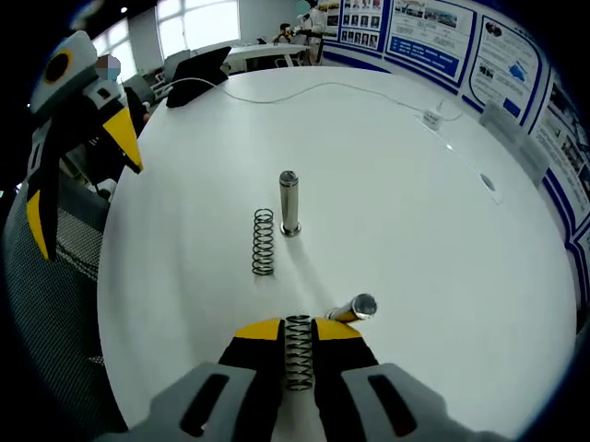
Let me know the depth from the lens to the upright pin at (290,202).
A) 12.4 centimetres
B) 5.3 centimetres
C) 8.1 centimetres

A

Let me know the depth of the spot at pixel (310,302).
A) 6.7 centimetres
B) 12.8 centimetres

B

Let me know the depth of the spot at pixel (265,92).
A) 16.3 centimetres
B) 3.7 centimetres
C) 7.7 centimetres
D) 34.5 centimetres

D

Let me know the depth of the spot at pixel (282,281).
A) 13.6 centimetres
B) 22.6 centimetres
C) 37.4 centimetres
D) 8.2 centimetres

A

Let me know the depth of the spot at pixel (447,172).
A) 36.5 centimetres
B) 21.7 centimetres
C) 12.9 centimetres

B

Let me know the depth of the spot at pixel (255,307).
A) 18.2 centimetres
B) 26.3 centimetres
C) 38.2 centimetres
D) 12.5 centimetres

D

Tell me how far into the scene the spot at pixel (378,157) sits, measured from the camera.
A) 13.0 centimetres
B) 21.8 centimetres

B

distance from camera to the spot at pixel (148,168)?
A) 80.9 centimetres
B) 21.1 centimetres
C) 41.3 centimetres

B

